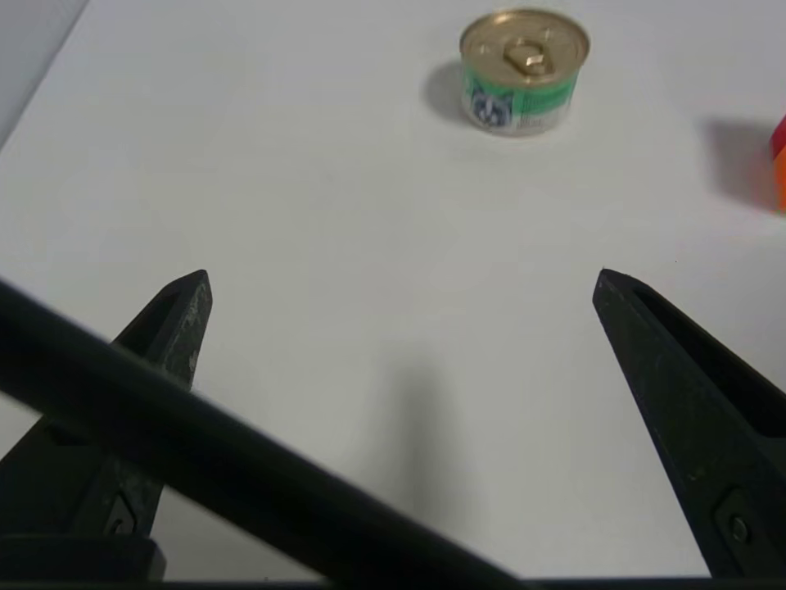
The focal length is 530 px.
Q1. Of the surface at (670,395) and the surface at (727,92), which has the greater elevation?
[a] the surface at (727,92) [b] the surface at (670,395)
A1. [b]

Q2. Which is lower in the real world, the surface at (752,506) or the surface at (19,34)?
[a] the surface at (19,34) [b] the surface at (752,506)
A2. [a]

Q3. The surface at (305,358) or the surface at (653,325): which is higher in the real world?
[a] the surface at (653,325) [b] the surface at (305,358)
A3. [a]

